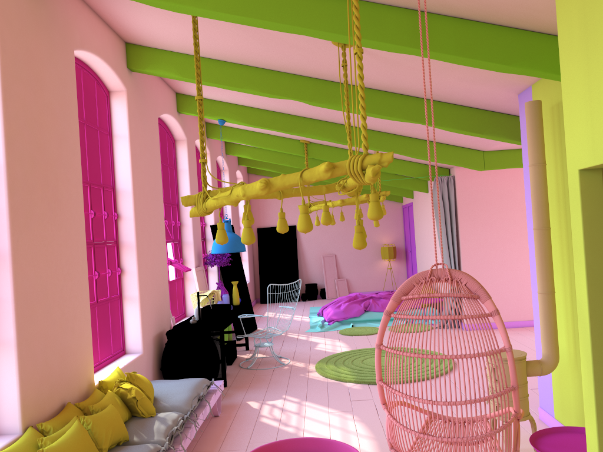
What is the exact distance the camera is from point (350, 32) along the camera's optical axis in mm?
3656

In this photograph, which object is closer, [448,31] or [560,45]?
[560,45]

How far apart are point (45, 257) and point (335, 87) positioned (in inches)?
134

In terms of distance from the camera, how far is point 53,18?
4.15 meters

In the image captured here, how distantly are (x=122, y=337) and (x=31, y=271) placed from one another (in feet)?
7.41

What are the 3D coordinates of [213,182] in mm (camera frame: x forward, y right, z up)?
(10194, -1719, 963)

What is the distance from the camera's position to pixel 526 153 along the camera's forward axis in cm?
485

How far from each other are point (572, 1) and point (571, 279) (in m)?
2.30

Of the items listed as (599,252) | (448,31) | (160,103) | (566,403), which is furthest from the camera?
(160,103)

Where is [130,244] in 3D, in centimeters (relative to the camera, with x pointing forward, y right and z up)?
(571, -187, -14)

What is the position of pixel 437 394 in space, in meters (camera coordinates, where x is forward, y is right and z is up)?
(5.83, 1.52, -1.82)

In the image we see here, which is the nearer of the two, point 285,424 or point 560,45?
point 560,45

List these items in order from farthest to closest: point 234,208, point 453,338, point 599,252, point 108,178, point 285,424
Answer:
point 234,208, point 453,338, point 108,178, point 285,424, point 599,252

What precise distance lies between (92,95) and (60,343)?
267cm

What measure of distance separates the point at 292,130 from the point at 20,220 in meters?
4.78

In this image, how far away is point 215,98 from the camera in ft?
25.1

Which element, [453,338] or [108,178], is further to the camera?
[453,338]

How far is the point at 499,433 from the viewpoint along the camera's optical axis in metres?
2.95

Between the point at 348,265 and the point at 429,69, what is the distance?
12267 mm

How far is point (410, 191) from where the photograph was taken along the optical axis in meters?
13.5

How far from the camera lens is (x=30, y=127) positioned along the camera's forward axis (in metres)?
3.70

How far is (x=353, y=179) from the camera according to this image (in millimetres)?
3163

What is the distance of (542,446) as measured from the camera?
3.32 m
